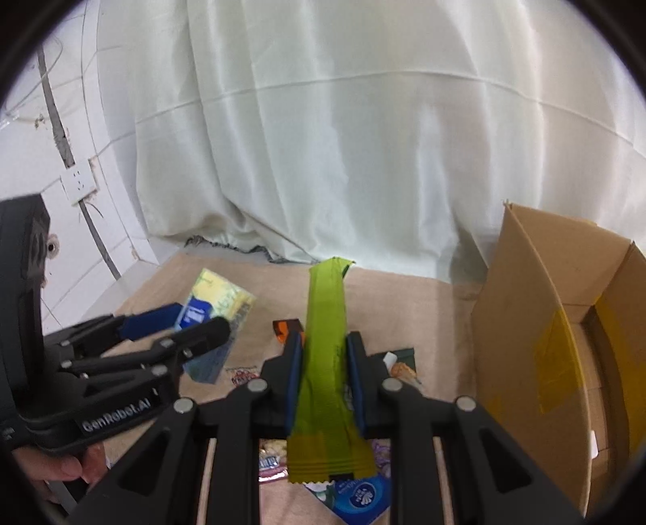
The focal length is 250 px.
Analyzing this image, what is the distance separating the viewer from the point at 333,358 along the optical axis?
101mm

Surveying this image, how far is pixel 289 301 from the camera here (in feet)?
1.183

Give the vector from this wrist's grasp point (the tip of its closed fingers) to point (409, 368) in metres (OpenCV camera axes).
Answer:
(0.089, 0.064, 0.107)

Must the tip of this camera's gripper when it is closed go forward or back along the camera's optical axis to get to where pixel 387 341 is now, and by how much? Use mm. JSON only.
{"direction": "forward", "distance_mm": 156}

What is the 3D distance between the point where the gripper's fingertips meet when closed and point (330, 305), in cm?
2.1

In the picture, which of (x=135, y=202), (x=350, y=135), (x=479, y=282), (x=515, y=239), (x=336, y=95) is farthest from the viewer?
(x=135, y=202)

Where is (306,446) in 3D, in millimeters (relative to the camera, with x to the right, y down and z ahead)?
(-6, 61, 72)

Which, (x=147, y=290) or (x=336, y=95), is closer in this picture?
(x=336, y=95)

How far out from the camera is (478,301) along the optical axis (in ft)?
0.863

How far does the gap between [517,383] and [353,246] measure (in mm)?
324

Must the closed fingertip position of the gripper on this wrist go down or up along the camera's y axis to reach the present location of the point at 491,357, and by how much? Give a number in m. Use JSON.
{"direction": "down", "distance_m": 0.045}

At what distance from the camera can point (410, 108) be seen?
0.217m

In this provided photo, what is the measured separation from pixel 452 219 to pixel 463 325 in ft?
0.504

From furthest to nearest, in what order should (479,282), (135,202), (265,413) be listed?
1. (135,202)
2. (479,282)
3. (265,413)

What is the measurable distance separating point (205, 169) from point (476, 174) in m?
0.389

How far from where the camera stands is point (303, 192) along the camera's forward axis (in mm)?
357

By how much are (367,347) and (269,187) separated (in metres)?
0.260

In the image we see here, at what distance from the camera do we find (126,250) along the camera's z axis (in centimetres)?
50.8

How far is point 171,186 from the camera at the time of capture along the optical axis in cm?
35.9

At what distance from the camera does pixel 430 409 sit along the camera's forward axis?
63mm

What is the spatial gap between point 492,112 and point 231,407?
1.047ft

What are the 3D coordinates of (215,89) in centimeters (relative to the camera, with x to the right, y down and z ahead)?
(-14.1, -23.9, 23.2)

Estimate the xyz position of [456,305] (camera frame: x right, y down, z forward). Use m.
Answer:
(0.187, 0.044, 0.311)

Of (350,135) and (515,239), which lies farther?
(350,135)

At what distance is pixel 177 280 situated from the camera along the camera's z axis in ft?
1.428

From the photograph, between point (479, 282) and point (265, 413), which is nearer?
point (265, 413)
